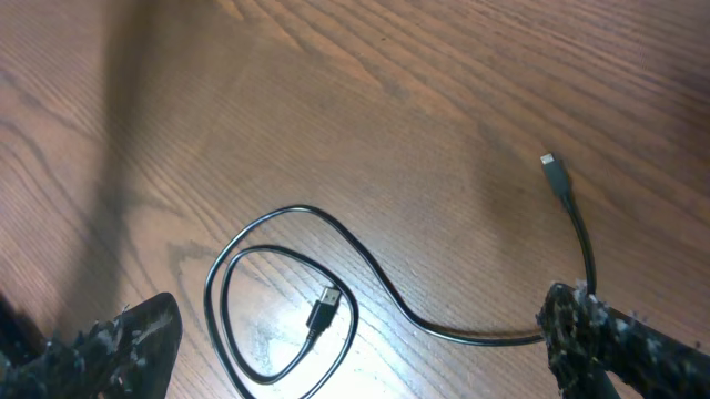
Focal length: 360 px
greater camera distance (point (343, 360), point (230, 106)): point (230, 106)
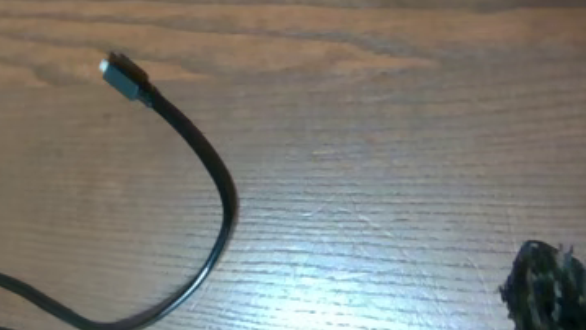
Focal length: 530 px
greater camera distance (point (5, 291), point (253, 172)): point (5, 291)
